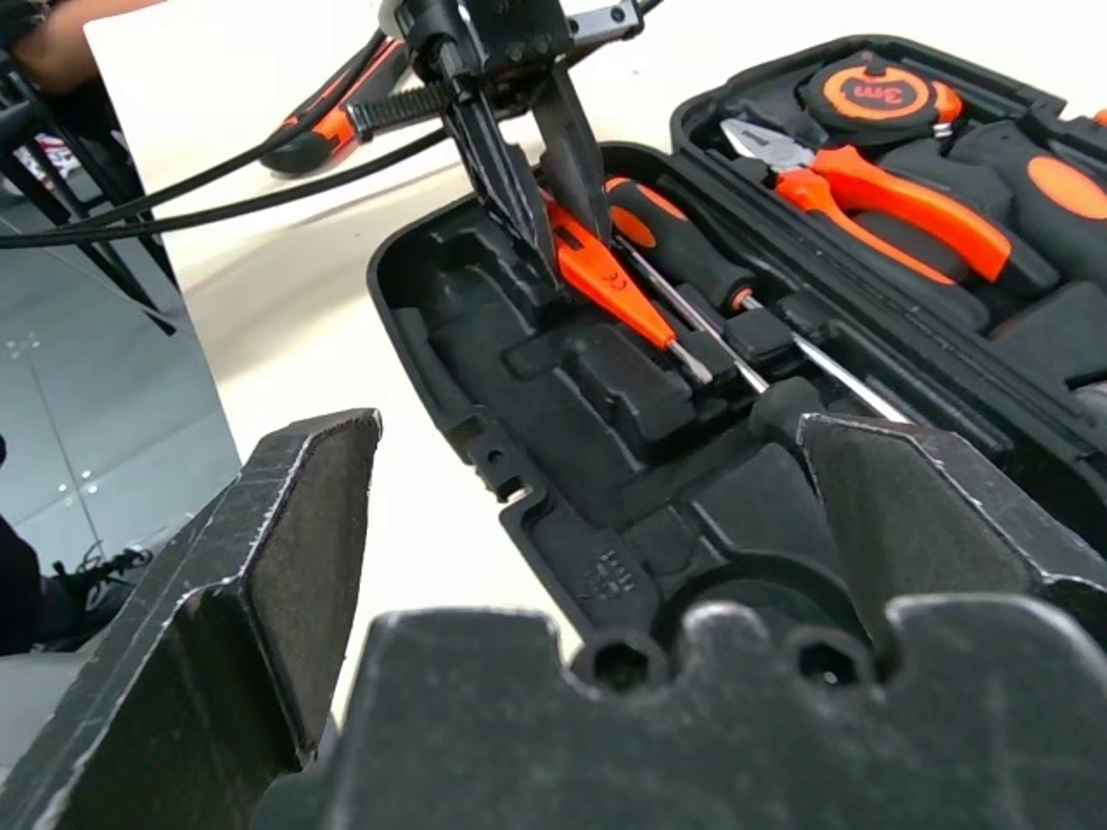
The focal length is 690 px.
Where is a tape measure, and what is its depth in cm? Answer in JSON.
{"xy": [870, 99], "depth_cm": 30.2}
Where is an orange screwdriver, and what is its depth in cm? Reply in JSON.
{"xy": [594, 272], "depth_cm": 24.9}
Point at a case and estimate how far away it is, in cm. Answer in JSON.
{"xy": [651, 509], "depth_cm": 21.3}
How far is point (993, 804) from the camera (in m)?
0.041
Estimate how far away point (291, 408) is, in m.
0.264
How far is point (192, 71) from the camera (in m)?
0.461
